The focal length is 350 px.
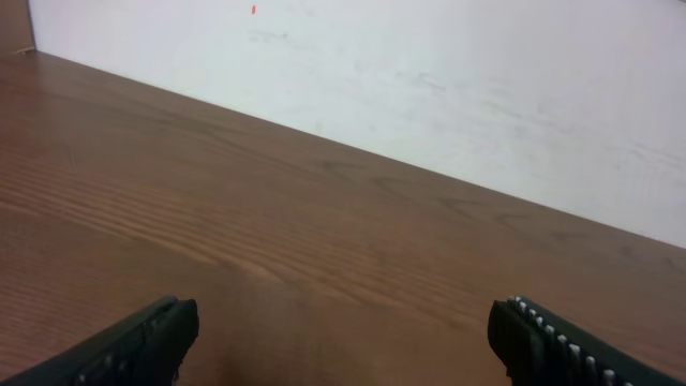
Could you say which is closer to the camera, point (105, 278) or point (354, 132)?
point (105, 278)

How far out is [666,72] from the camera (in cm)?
52.8

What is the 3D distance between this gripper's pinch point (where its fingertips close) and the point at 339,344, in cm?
20.6

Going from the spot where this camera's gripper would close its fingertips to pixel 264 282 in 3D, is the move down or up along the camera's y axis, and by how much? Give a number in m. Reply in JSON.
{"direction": "down", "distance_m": 0.046}

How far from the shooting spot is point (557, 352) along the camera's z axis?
7.2 cm

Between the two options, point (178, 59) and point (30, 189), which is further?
point (178, 59)

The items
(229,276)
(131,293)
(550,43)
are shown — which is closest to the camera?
(131,293)

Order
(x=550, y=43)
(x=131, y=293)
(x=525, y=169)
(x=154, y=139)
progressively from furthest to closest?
(x=525, y=169)
(x=550, y=43)
(x=154, y=139)
(x=131, y=293)

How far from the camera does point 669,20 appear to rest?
497 millimetres

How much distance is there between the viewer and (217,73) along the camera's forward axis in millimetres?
572

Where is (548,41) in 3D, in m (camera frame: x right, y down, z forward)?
(0.304, -0.229, 0.517)

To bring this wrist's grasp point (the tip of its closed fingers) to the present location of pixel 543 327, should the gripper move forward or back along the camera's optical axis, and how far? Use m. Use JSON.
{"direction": "back", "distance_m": 0.018}

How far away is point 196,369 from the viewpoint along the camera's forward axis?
0.234 metres

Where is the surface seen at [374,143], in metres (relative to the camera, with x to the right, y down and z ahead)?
(0.051, -0.089, 0.611)

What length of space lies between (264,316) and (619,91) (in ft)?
2.037

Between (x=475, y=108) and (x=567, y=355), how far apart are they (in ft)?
1.825

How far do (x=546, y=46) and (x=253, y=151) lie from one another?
46.4 centimetres

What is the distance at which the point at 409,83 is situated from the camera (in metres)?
0.557

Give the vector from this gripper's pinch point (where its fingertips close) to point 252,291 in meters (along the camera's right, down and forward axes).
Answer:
(-0.079, 0.050, 0.205)

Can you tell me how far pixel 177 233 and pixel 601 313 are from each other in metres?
0.490

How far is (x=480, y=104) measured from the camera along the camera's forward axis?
1.857 feet

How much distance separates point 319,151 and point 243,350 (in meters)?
0.358

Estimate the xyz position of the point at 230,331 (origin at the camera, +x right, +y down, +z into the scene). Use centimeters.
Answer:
(-8.7, 10.5, 26.3)

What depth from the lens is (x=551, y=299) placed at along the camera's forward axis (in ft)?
1.352

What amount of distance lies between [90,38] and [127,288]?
1.647 ft

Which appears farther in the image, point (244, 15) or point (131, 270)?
point (244, 15)

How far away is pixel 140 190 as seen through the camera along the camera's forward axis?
0.365m
